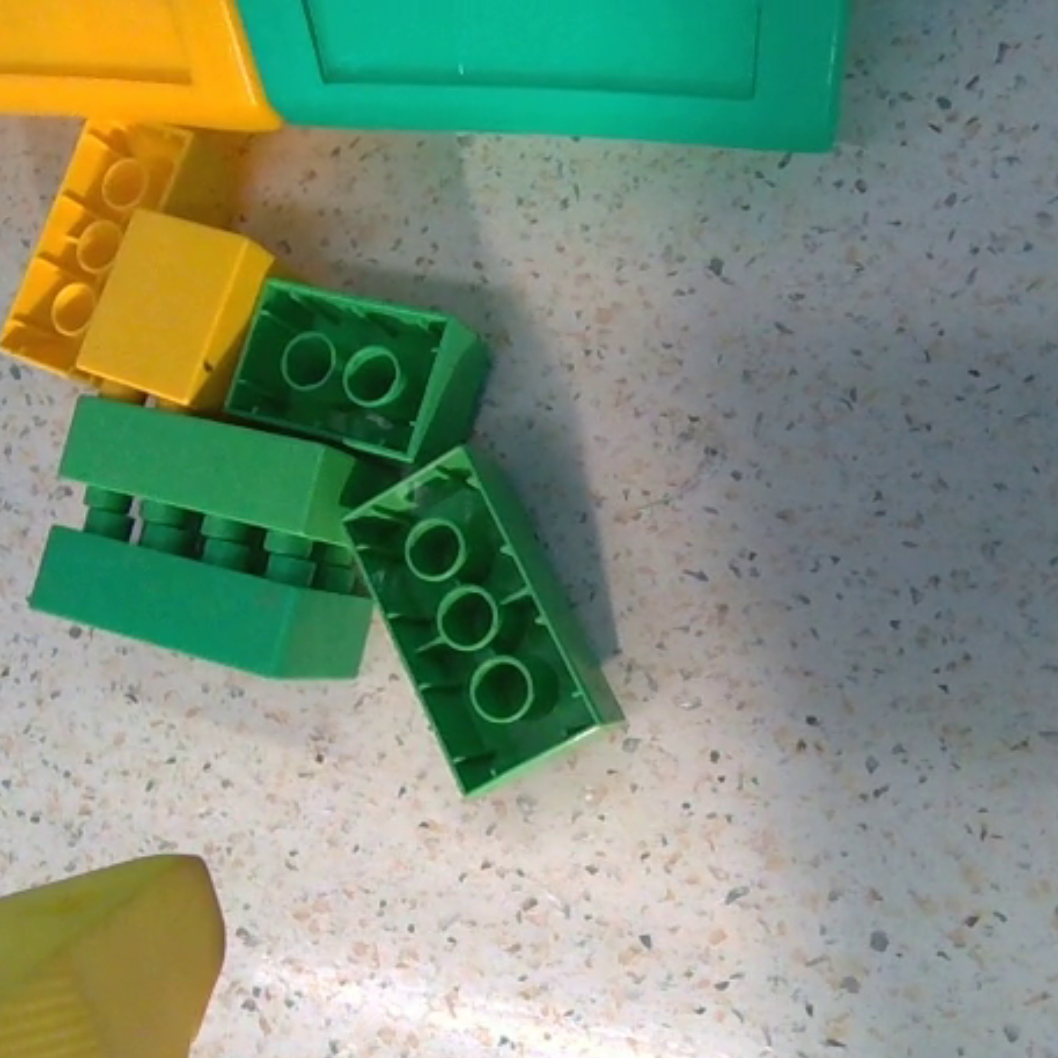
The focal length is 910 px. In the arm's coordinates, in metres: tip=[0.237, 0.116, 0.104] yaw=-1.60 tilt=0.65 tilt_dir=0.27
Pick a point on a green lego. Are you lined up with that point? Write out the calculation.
Green lego: pixel (489, 637)
Going straight down, the gripper lands at: (758, 807)
Offset right in the picture ≈ -0.049 m
Offset up in the picture ≈ 0.034 m
Picture right, in the arm's axes = (cos(yaw), sin(yaw)) = (cos(-1.60), sin(-1.60)) = (-0.029, -1.000)
Picture up, in the arm's axes = (-sin(yaw), cos(yaw)) = (1.000, -0.029)
Move = offset right × picture right + offset up × picture up = -0.049 × (-0.029, -1.000) + 0.034 × (1.000, -0.029) = (0.035, 0.048) m
New position = tip + move = (0.237, 0.116) + (0.035, 0.048) = (0.272, 0.164) m
Distance to move = √(0.035² + 0.048²) = 0.059 m
Lined up (within 0.02 m)? 0.059 ≥ 0.02, so no
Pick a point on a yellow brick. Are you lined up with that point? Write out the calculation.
Yellow brick: pixel (170, 325)
Going straight down, the gripper lands at: (758, 807)
Offset right in the picture ≈ -0.119 m
Offset up in the picture ≈ 0.102 m
Picture right, in the arm's axes = (cos(yaw), sin(yaw)) = (cos(-1.60), sin(-1.60)) = (-0.029, -1.000)
Picture up, in the arm's axes = (-sin(yaw), cos(yaw)) = (1.000, -0.029)
Move = offset right × picture right + offset up × picture up = -0.119 × (-0.029, -1.000) + 0.102 × (1.000, -0.029) = (0.105, 0.116) m
New position = tip + move = (0.237, 0.116) + (0.105, 0.116) = (0.342, 0.232) m
Distance to move = √(0.105² + 0.116²) = 0.156 m
Lined up (within 0.02 m)? 0.156 ≥ 0.02, so no
